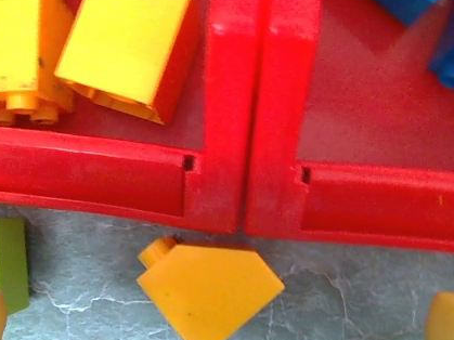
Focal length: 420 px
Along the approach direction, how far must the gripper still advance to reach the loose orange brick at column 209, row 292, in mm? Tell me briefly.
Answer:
Roughly 21 mm.
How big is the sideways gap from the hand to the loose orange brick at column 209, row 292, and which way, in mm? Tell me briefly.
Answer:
For the loose orange brick at column 209, row 292: 2 mm to the left.
